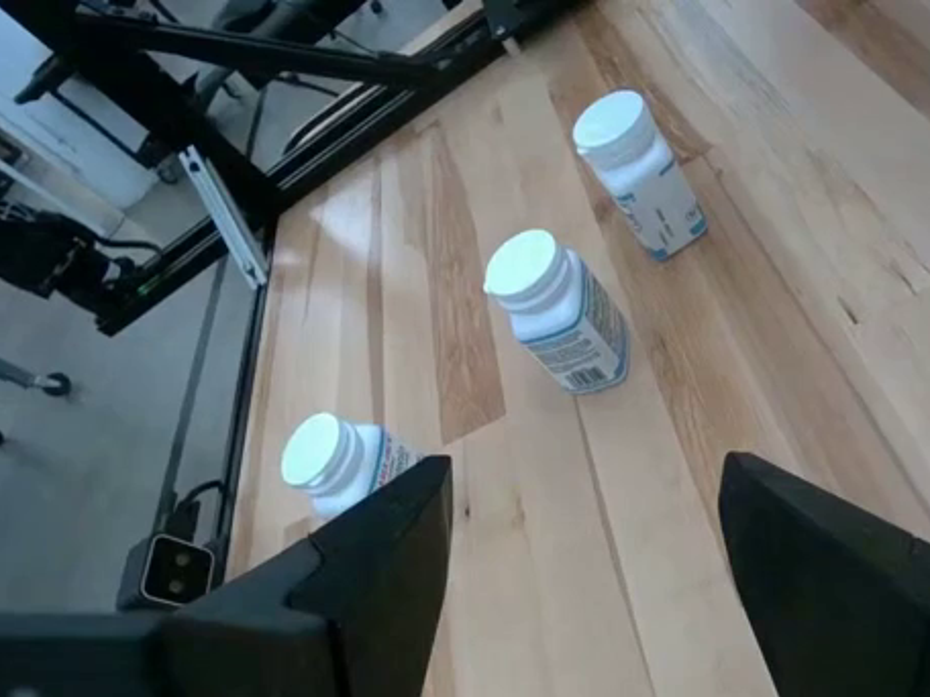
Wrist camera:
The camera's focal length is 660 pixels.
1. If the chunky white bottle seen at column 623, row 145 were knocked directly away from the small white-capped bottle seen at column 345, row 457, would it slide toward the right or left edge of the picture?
Right
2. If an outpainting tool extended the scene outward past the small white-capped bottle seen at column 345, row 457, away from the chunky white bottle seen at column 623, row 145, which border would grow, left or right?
Left
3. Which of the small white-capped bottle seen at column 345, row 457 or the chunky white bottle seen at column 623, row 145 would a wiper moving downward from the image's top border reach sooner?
The chunky white bottle
